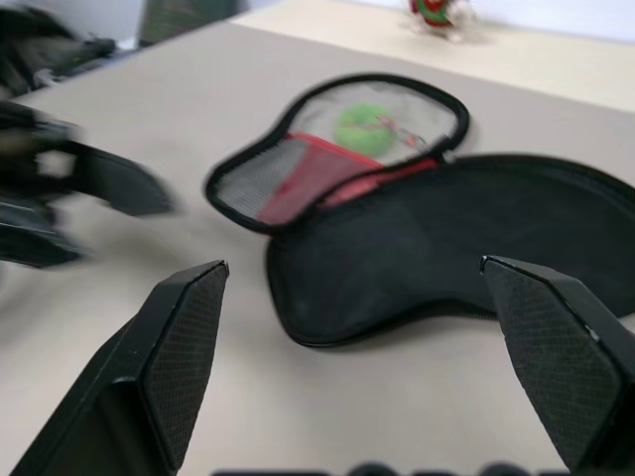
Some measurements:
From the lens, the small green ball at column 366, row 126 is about 408 millimeters away.
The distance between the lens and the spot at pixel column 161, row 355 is 64 millimeters.
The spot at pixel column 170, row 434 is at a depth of 67 millimeters.
